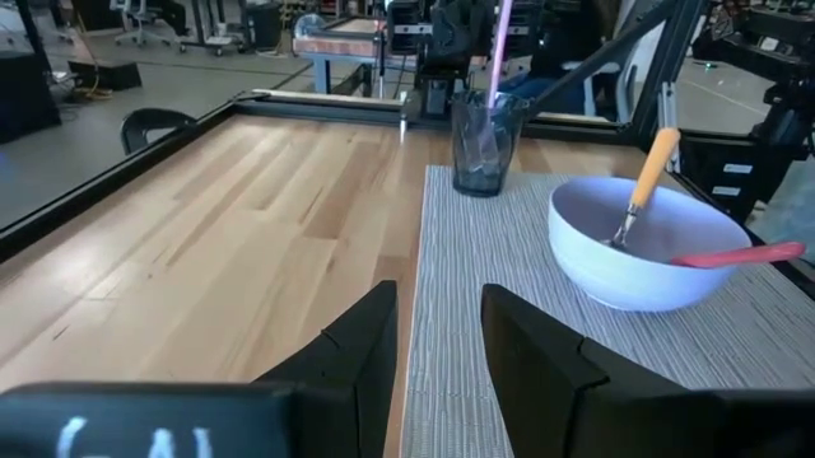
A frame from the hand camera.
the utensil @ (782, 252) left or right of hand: Right.
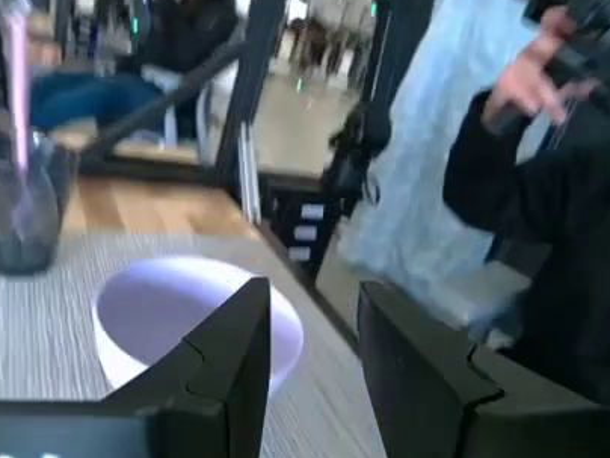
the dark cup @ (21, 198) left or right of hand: Left.
